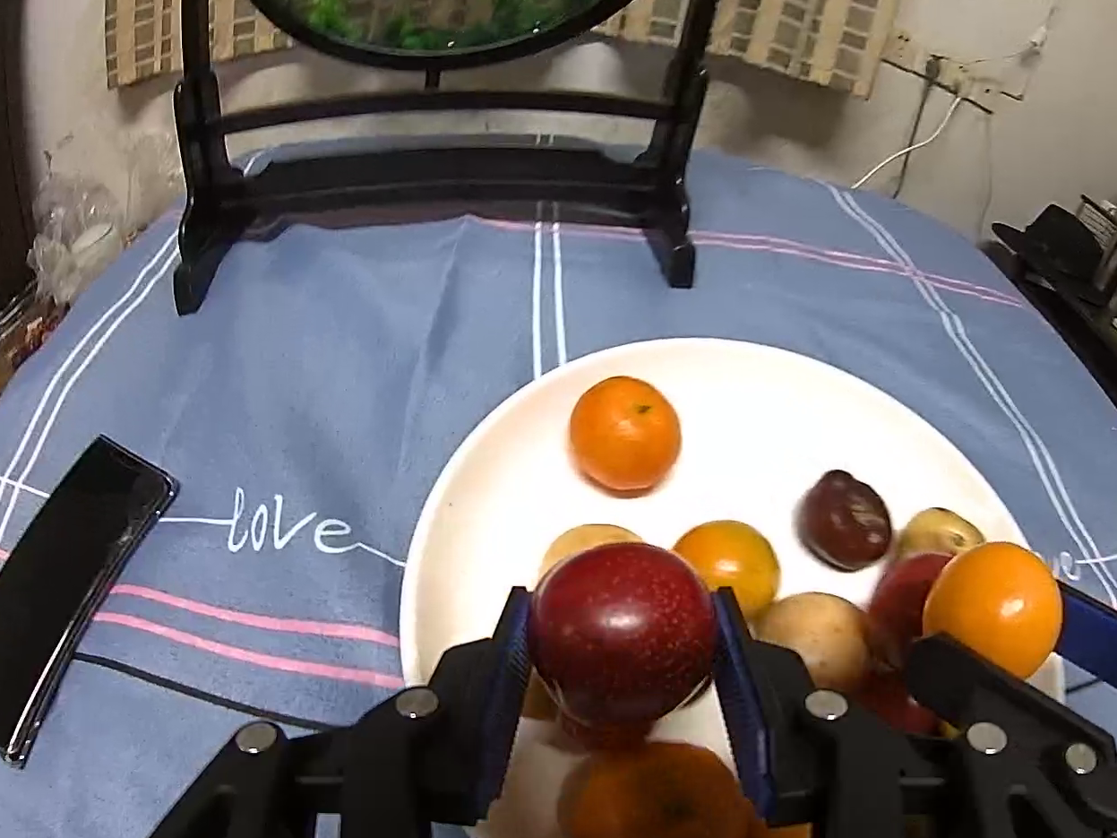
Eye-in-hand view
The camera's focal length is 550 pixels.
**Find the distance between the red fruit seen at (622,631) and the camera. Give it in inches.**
Roughly 3.6 in.

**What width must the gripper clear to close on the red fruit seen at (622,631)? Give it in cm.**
I'd estimate 3.5 cm.

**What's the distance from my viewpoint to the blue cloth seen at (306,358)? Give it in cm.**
Somewhere near 24.4 cm.

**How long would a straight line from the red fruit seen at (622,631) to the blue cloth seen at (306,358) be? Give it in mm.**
About 234 mm, straight-line.

